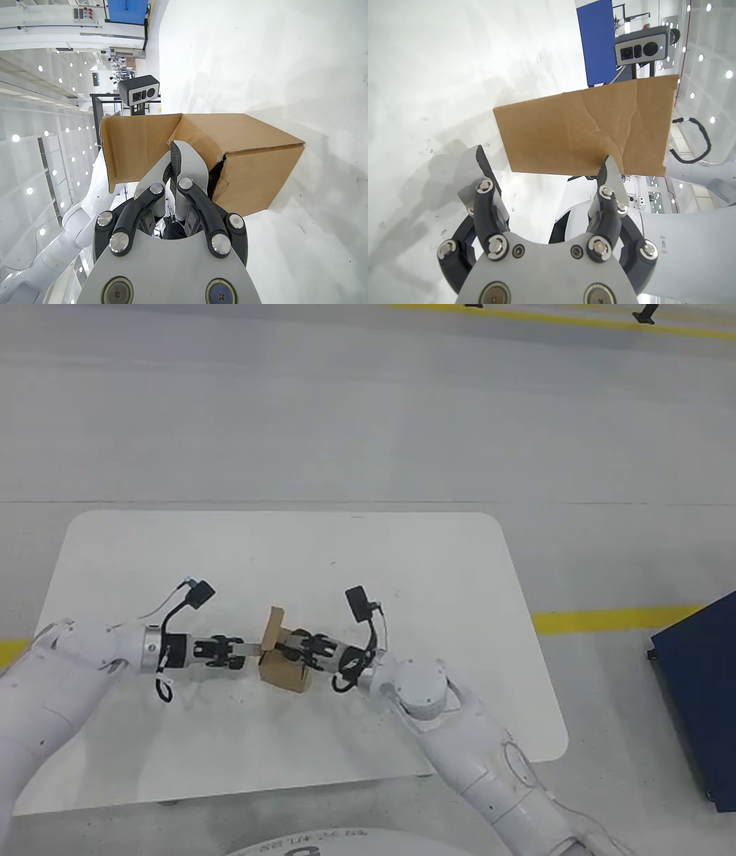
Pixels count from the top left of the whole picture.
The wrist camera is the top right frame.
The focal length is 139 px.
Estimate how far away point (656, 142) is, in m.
0.109
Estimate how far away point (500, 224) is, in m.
0.072
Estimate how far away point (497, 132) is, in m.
0.153
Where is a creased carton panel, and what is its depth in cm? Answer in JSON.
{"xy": [587, 129], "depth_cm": 12.3}
